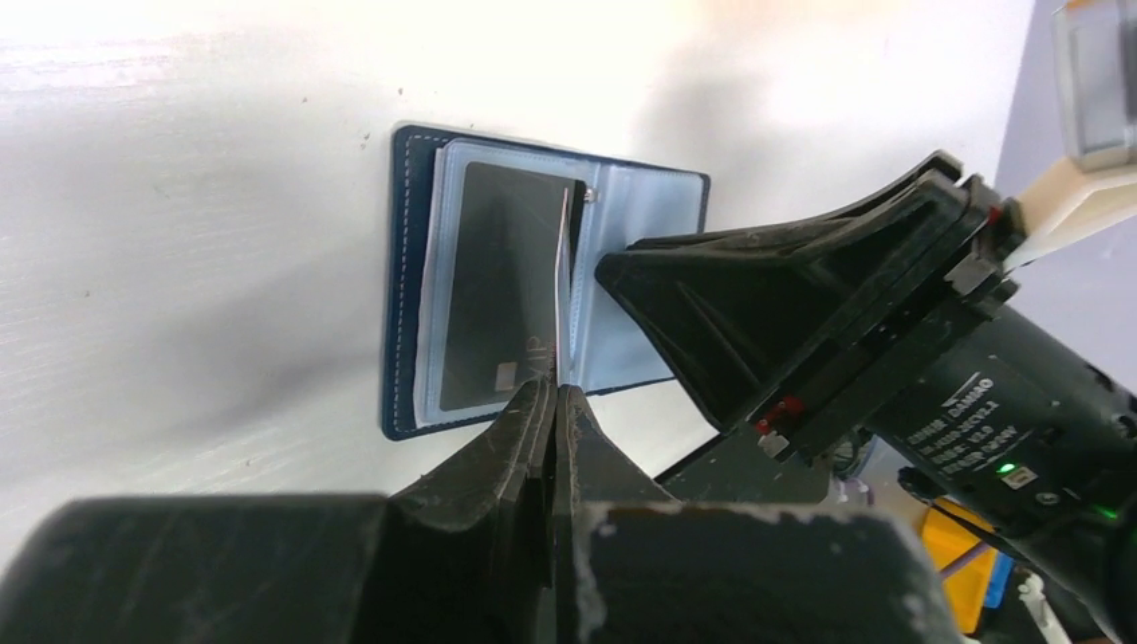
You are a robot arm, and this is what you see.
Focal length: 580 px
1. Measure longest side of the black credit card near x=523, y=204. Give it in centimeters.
8.6 cm.
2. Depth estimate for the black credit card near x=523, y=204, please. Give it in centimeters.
20.6 cm.
